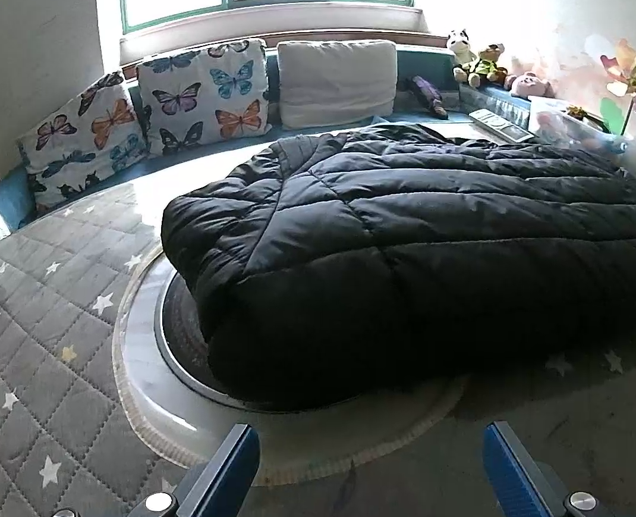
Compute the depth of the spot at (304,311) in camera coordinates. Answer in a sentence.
The spot at (304,311) sits about 21 cm away.
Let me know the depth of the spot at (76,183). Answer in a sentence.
The depth is 145 cm.
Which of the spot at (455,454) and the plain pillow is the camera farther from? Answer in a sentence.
That would be the plain pillow.
